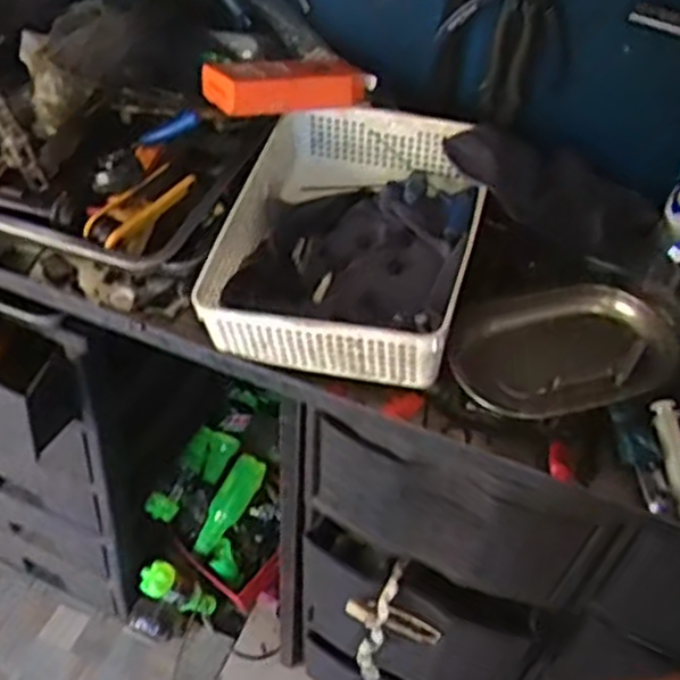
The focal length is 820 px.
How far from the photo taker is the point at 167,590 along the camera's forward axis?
1.378 meters

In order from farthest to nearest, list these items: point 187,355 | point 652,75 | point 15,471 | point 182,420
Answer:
1. point 182,420
2. point 15,471
3. point 652,75
4. point 187,355

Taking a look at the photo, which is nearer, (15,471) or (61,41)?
(61,41)

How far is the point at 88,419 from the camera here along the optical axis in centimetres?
108.2

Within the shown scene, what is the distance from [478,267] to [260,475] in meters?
0.664

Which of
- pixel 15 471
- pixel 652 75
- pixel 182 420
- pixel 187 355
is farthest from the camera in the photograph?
pixel 182 420

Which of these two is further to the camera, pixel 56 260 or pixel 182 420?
pixel 182 420

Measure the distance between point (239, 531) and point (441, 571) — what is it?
57.3 cm

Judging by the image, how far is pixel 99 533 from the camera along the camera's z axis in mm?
1300

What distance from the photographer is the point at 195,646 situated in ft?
4.791

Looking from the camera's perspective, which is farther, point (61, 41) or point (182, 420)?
point (182, 420)

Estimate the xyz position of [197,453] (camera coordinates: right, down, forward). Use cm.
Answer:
(-25.4, 20.2, 147.1)

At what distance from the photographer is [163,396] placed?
139.1 centimetres

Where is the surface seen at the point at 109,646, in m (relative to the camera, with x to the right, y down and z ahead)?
(-0.418, 0.557, 1.498)

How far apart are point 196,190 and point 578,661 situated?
2.381 ft

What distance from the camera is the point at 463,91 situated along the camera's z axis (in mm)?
982

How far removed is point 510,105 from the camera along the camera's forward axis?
0.958 m

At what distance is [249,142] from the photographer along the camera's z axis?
0.912 meters

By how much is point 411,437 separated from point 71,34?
1.844 ft

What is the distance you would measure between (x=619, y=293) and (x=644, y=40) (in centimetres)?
28.0

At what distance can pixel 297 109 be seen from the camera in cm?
94.4

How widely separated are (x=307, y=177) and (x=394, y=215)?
0.460ft

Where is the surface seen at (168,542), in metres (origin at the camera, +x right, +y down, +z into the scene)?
(-0.290, 0.344, 1.399)
